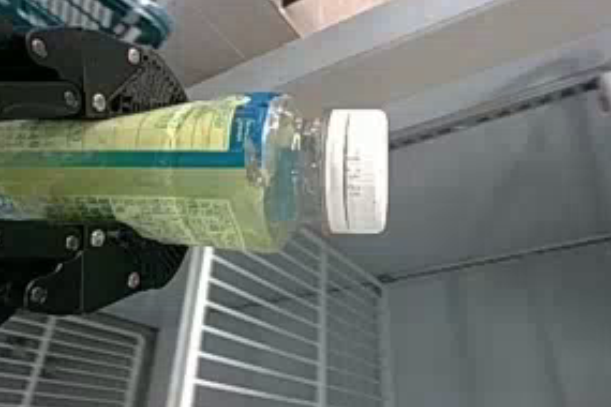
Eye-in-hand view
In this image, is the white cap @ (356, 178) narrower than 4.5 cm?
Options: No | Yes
Yes

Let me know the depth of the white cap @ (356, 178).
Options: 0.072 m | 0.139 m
0.139 m

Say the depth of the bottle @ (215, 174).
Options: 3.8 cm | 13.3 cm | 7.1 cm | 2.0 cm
13.3 cm

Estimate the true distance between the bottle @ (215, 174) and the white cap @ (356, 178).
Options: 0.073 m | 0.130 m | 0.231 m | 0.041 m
0.041 m

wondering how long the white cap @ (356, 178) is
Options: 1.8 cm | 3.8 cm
3.8 cm

